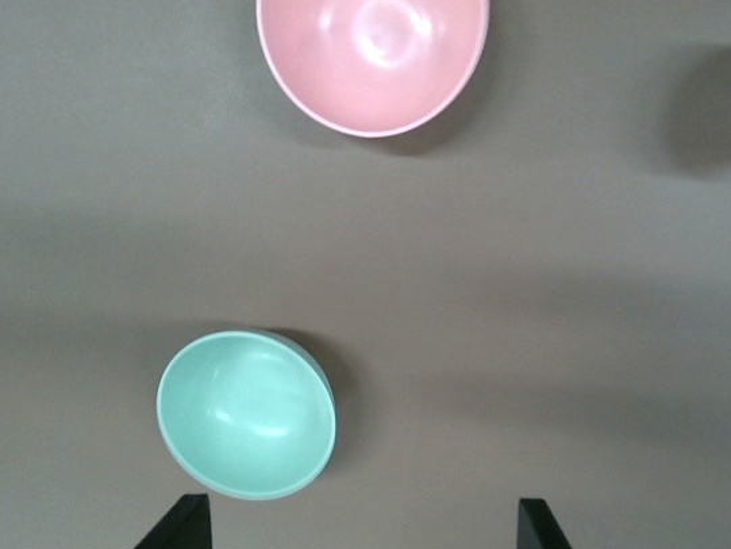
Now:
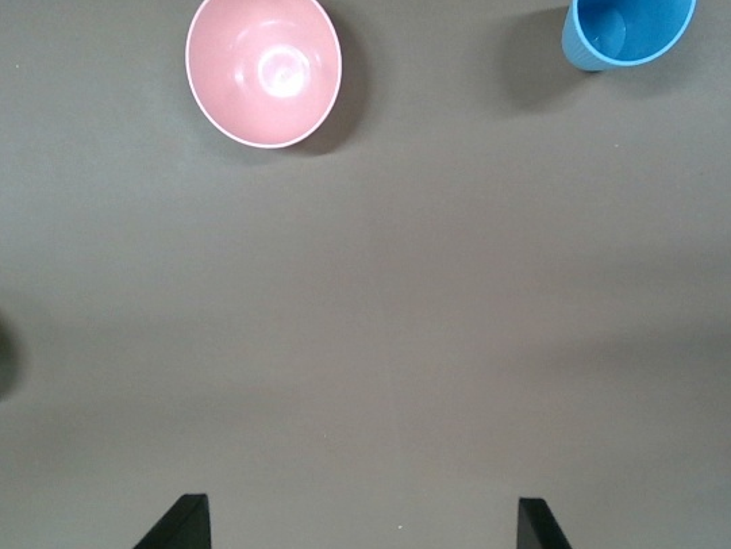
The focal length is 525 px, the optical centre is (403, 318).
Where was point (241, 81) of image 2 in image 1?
[325, 28]
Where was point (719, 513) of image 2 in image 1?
out of view
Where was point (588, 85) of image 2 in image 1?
out of view
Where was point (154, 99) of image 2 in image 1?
[195, 19]
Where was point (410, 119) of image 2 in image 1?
[534, 142]
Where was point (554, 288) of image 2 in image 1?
[647, 396]
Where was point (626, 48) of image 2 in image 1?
out of view
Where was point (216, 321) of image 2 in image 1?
[207, 331]
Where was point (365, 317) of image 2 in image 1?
[402, 373]
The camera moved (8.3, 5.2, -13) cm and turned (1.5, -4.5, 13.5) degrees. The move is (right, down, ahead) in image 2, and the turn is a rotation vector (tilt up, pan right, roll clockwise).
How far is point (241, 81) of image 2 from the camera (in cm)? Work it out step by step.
In image 1: (325, 28)
Lens distortion: small
Corrected for the turn = (325, 28) rotated by (-1.5, 4.5, -13.5) degrees = (305, 70)
Parallax in x = 305 - 241 = 64 px
Pixels from centre = 305 - 403 = -98 px
Depth = (focal length * move right - pixels from centre * move ahead) / parallax = (525 * 8.3 - (-98) * (-13)) / 64 = (4357.5 - 1274) / 64 = 3083.5 / 64 = 48.2 cm
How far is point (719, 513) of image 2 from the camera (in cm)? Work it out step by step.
In image 1: out of view, so can't triangulate
Depth by eye: about 57.8 cm
